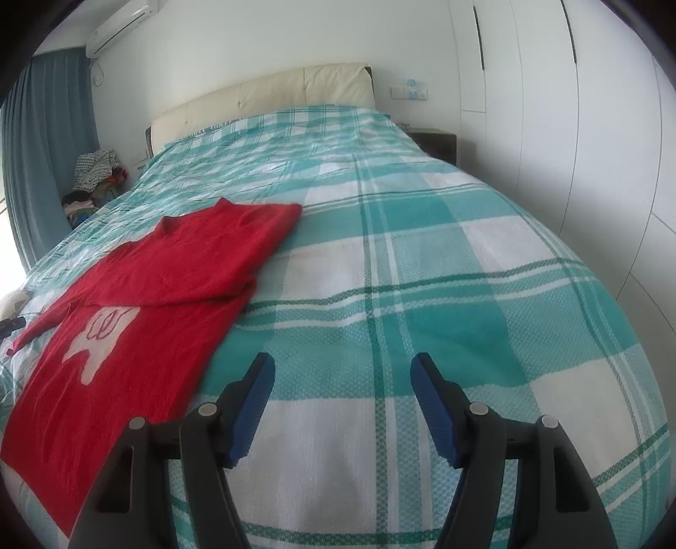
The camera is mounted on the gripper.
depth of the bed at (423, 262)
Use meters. ~0.21 m.
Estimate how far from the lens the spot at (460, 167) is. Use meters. ~1.62 m.
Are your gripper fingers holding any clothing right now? No, there is nothing between your gripper fingers.
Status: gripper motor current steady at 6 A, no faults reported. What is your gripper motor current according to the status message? Your gripper motor current is 6 A.
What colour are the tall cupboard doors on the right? White
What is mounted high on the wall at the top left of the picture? An air conditioner
